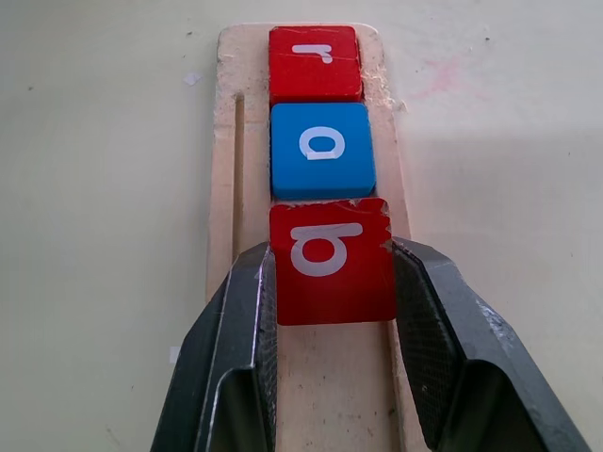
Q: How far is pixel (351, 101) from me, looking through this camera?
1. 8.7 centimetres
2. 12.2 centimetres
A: 2
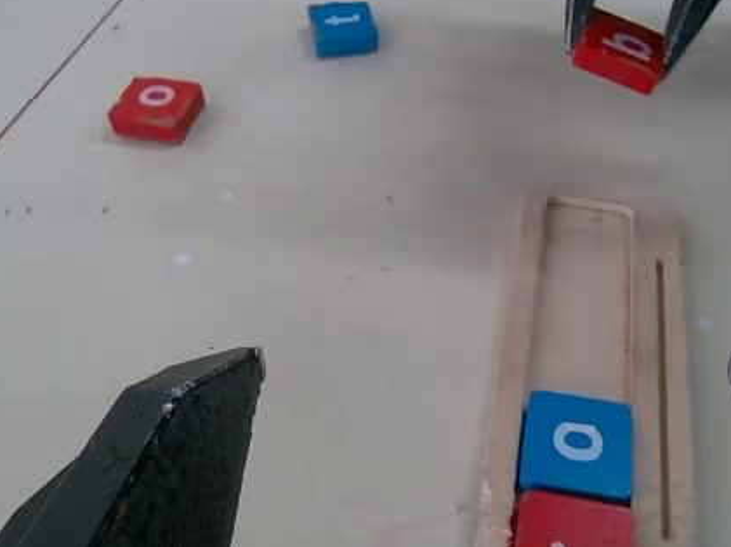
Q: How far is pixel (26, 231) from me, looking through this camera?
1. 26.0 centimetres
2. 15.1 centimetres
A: 1
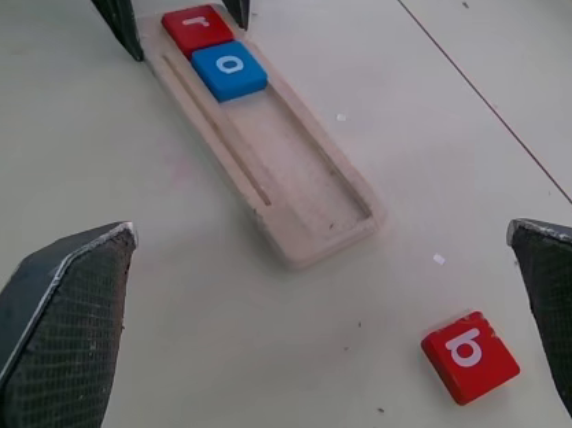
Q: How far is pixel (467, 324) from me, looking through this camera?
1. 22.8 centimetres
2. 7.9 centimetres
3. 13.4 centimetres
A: 1
